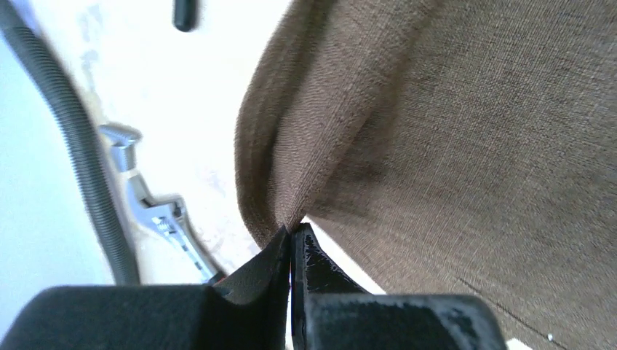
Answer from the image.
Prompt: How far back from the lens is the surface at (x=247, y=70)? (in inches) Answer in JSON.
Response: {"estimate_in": 7.6}

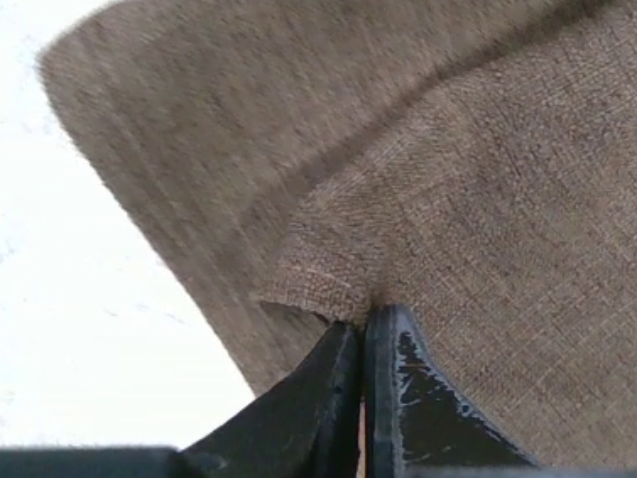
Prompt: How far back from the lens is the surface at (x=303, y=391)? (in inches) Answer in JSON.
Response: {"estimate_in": 4.0}

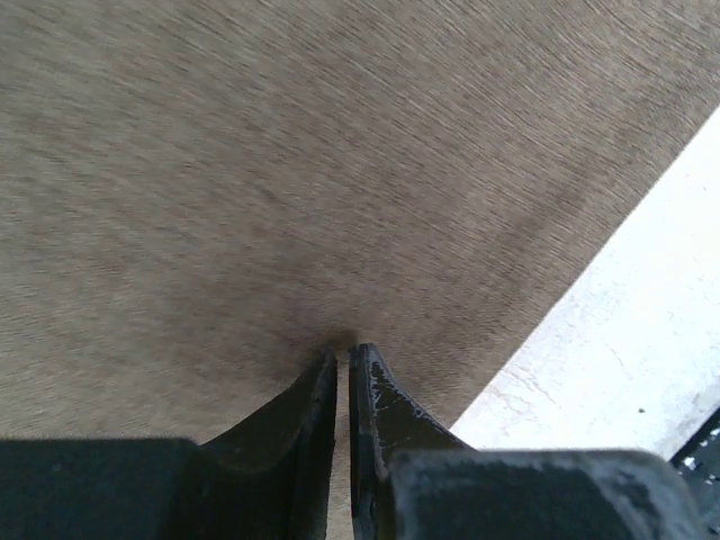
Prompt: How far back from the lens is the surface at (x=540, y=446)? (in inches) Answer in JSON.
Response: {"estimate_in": 8.4}

